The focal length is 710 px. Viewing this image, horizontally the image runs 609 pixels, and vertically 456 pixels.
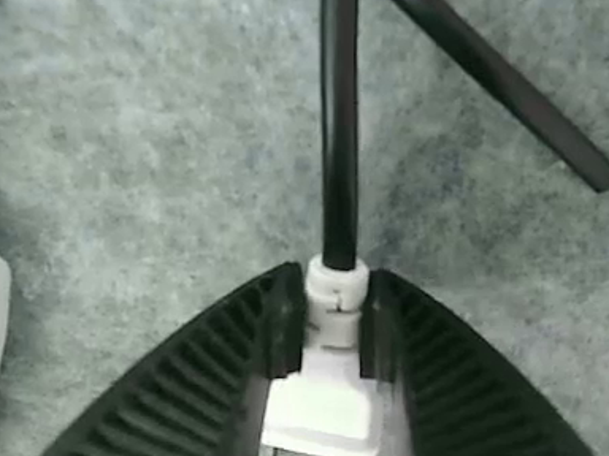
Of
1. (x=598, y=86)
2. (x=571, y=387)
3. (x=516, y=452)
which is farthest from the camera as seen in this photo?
(x=571, y=387)

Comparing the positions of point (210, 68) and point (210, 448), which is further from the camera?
point (210, 68)

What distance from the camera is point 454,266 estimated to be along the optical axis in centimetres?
12.5

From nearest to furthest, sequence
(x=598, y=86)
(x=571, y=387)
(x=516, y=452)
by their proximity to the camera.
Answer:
(x=516, y=452), (x=598, y=86), (x=571, y=387)

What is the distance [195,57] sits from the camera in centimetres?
11.5

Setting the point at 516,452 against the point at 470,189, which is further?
the point at 470,189

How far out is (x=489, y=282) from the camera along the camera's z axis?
0.13 metres

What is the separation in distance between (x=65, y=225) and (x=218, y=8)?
0.05m

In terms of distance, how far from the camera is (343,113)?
10.2 centimetres

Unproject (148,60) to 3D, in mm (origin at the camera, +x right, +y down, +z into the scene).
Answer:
(-25, -27, 116)

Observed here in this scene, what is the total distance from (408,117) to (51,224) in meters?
0.07

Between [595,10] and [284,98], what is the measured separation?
0.168 feet

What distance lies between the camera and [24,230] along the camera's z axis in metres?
0.13

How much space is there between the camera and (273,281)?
0.401ft

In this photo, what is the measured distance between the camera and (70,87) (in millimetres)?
120

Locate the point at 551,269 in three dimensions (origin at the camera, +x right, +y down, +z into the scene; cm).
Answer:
(4.3, 0.8, 12.4)

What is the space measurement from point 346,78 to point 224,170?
32 millimetres

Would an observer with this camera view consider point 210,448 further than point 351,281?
No

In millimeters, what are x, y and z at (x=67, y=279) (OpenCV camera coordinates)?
(-42, 9, 134)

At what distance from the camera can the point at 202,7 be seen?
11.2 cm

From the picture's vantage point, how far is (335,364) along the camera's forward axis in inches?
4.95

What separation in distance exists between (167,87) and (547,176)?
6.5 centimetres

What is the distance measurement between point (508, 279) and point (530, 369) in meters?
0.02
